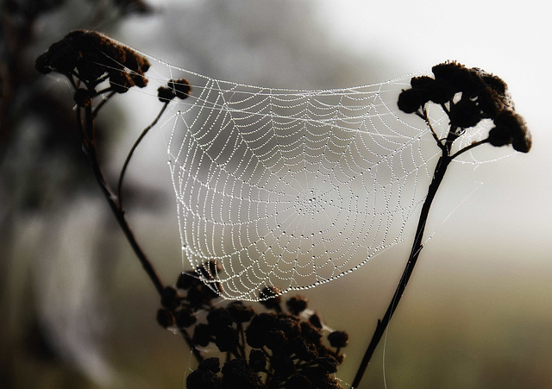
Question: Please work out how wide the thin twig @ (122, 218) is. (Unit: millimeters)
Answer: 3 millimeters

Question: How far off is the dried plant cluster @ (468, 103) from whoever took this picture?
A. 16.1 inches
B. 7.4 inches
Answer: B

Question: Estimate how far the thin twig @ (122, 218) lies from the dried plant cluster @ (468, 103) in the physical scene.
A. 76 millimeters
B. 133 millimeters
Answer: B

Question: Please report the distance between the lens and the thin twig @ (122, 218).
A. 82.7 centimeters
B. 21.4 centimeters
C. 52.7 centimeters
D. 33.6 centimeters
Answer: B

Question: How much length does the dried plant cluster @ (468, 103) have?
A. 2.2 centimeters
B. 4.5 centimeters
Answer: B

